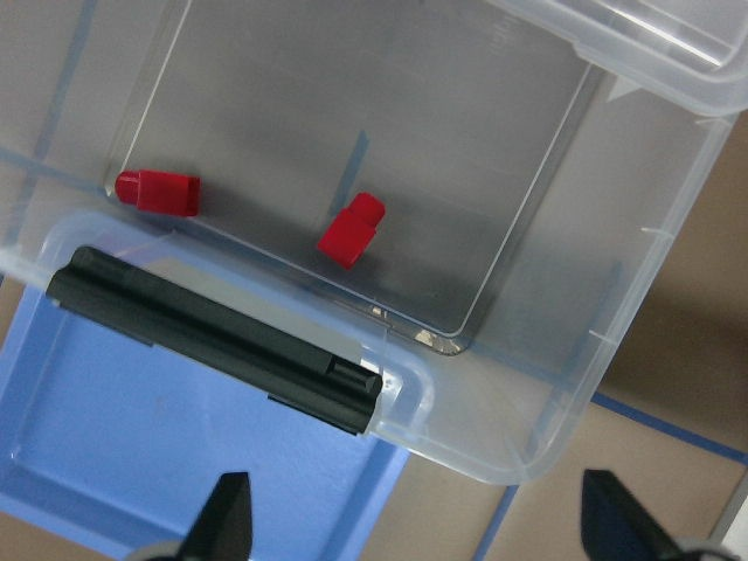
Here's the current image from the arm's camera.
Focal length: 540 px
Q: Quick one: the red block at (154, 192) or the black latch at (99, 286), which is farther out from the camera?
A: The red block
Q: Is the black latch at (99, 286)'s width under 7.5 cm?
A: Yep
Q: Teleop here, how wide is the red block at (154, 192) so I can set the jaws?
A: 3.0 cm
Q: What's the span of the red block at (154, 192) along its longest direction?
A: 6.2 cm
